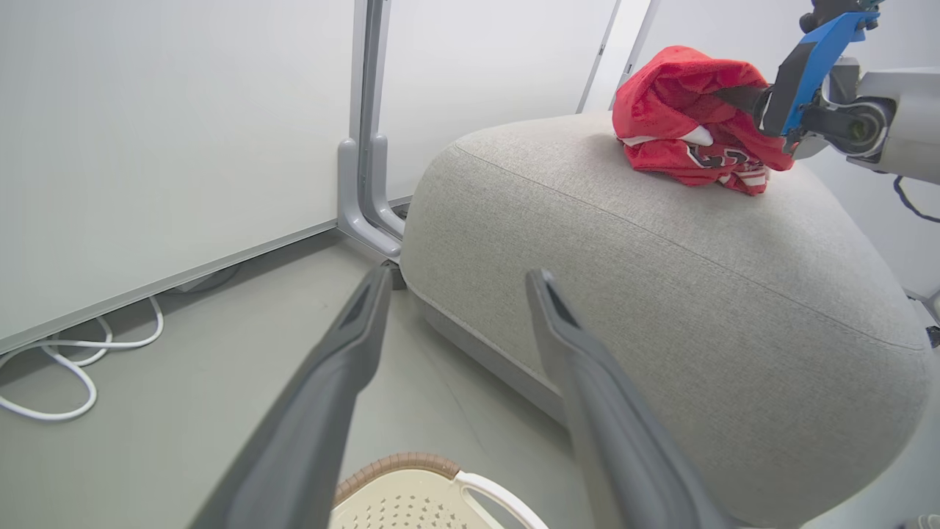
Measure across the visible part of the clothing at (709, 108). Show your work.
Actual span: about 12.9 cm
Edge pixels: (690, 185), (722, 58)
Span in pixels = sqrt((722 - 690)^2 + (185 - 58)^2) = 131 px
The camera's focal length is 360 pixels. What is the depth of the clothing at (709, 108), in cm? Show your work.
Depth = focal length * actual span / span in pixels = 360 * 12.9 / 131 = 35.5 cm
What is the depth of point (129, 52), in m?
0.357
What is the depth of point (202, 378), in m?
0.473
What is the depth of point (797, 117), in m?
0.282
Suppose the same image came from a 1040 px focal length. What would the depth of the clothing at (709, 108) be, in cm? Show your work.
Depth = focal length * actual span / span in pixels = 1040 * 12.9 / 131 = 102.4 cm
